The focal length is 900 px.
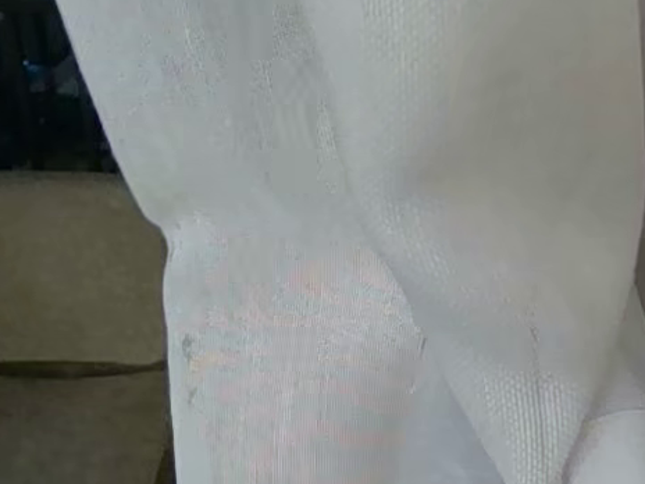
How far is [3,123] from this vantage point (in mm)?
2095

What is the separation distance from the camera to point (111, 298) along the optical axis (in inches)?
75.83

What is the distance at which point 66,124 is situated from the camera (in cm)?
208.2

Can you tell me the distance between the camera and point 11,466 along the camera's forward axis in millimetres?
1697

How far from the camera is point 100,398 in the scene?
6.162 feet

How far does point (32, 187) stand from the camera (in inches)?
73.99
